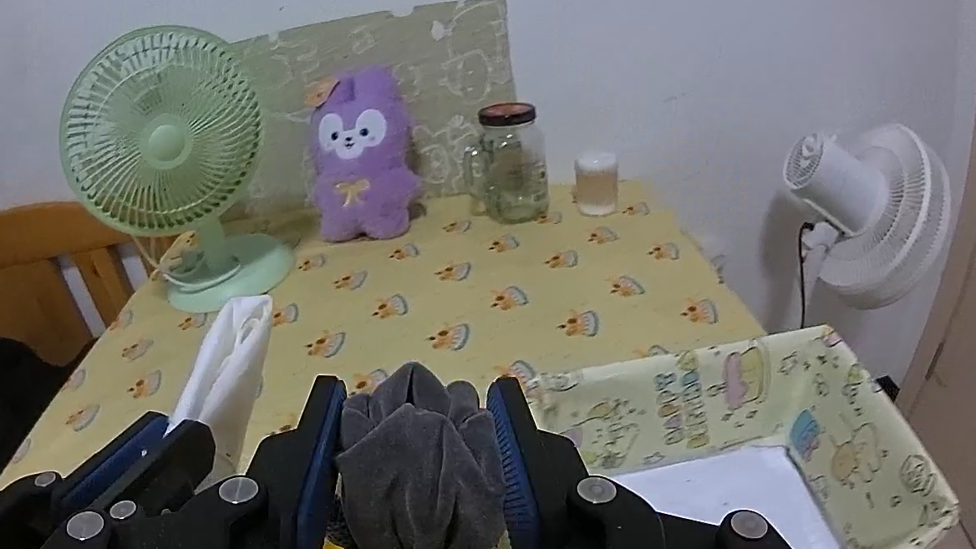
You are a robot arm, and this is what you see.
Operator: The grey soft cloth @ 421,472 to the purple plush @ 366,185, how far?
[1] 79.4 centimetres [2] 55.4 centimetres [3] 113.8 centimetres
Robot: [2]
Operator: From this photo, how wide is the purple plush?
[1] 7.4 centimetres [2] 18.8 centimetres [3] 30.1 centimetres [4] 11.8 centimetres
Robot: [4]
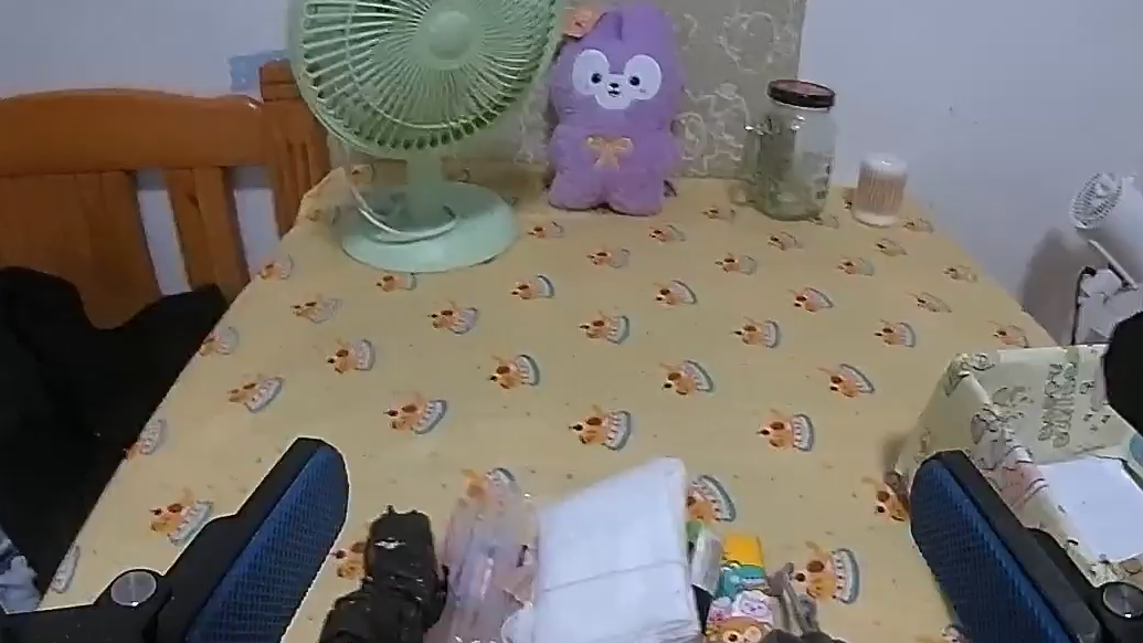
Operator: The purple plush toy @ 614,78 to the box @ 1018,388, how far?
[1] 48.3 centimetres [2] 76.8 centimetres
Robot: [1]
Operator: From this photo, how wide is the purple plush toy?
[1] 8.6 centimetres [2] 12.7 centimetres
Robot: [2]
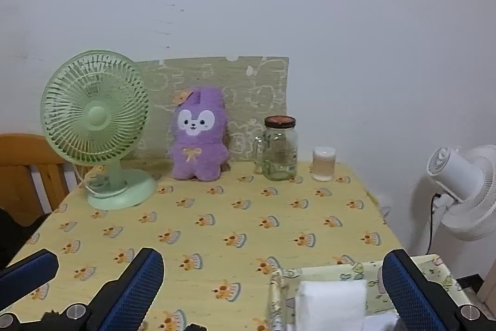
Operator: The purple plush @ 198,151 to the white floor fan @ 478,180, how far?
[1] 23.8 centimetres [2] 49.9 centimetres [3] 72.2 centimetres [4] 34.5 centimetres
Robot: [3]
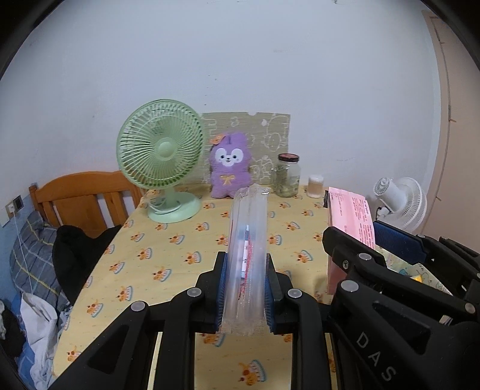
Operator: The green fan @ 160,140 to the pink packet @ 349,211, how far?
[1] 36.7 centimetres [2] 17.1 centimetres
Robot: [1]
